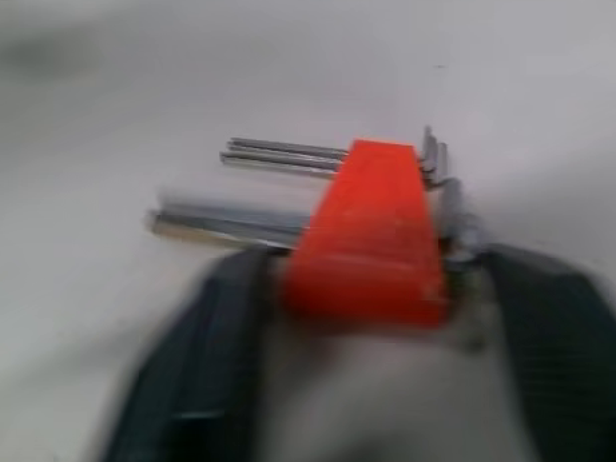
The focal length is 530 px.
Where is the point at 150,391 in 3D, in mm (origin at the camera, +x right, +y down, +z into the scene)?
(-20, 20, 66)

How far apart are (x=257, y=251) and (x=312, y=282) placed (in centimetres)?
1.3

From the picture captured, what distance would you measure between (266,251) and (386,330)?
0.089ft

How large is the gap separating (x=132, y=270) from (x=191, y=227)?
0.048 feet

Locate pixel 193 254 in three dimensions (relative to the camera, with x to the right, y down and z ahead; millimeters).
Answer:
(-23, 5, 107)

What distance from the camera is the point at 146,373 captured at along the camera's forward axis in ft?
0.226

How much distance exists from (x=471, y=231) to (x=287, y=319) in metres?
0.040

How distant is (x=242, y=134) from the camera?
128mm

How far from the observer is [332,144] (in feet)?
0.414

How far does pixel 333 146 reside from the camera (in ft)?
0.413

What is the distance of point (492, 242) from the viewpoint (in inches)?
4.14

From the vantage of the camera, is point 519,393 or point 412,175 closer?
point 519,393

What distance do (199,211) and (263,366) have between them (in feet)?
0.132

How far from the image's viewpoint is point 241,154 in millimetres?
124

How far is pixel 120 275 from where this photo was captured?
0.337 feet

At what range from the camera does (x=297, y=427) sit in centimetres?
8.3

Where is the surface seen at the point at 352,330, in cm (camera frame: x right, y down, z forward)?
(0.8, 1.8, 9.5)

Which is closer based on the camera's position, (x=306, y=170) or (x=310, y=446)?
(x=310, y=446)

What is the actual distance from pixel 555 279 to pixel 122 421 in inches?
2.61

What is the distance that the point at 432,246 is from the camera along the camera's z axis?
96mm
